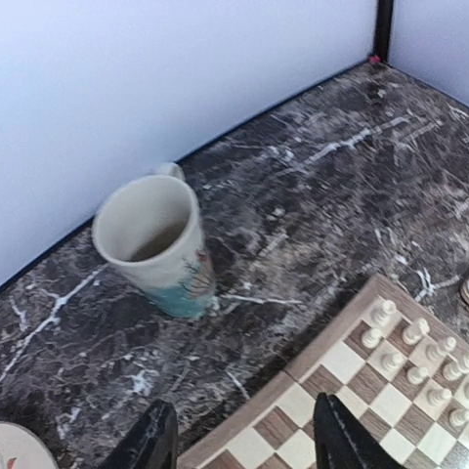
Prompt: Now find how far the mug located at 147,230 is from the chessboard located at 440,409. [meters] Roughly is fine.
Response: About 0.33 meters, straight-line.

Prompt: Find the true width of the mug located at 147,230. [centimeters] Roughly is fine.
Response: Probably around 7 centimeters.

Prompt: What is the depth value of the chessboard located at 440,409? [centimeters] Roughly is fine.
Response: Looks like 24 centimeters.

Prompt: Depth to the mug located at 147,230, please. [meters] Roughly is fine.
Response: Close to 0.33 meters.

